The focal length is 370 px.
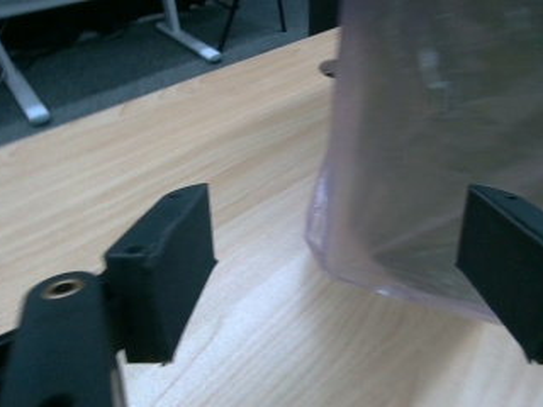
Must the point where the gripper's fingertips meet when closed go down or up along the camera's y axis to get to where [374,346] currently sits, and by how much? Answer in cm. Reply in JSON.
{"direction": "down", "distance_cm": 7.3}

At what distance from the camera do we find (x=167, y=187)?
289mm

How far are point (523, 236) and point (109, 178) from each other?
0.29m

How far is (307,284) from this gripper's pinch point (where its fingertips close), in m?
0.13

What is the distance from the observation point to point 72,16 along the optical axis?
1.82m

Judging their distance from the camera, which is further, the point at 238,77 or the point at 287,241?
the point at 238,77

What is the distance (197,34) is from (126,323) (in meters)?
2.14

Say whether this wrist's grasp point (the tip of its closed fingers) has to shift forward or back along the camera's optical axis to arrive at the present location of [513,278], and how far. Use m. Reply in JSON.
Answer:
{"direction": "back", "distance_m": 0.035}

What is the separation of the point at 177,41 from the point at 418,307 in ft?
6.60

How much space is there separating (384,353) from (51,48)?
83.08 inches

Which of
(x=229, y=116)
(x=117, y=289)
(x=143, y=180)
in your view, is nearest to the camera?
(x=117, y=289)

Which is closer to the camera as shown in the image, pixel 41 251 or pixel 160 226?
pixel 160 226

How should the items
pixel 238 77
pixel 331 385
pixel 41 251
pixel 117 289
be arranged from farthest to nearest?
pixel 238 77 > pixel 41 251 > pixel 331 385 > pixel 117 289

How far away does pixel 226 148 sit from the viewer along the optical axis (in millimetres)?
320

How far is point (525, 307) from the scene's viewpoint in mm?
73

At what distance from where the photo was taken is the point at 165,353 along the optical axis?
0.253ft

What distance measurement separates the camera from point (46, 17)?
68.72 inches

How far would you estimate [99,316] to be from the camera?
62mm

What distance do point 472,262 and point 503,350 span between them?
14.7cm

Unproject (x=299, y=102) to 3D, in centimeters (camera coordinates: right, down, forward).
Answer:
(2.9, -10.2, 37.2)

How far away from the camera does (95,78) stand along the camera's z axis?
167.8cm

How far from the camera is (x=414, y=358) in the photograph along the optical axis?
0.646 feet

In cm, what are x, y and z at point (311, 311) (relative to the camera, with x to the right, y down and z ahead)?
(2.4, 6.4, 21.8)

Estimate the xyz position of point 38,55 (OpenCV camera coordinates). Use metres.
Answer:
(-1.057, -0.678, 1.780)

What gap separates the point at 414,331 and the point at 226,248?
0.13m

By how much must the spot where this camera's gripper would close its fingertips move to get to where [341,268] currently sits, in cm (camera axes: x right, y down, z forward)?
(2.5, 3.5, 12.3)

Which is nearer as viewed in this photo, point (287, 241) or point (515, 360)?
point (515, 360)
